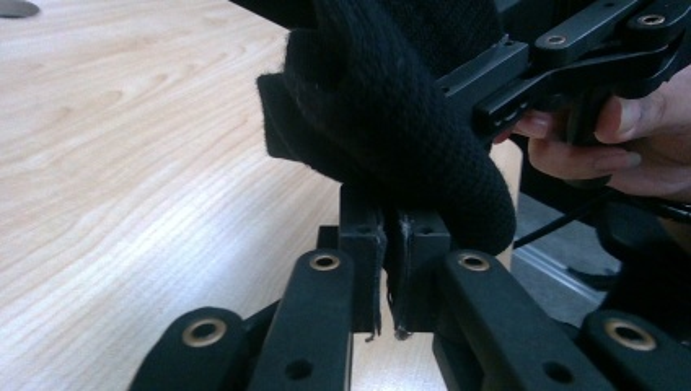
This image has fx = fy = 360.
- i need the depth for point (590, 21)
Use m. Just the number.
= 0.115
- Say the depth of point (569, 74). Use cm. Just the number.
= 11.4
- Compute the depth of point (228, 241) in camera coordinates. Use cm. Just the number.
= 22.4
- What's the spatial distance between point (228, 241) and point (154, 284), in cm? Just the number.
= 4.8
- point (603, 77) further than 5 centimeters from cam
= Yes.
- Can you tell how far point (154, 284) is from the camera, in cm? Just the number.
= 19.1
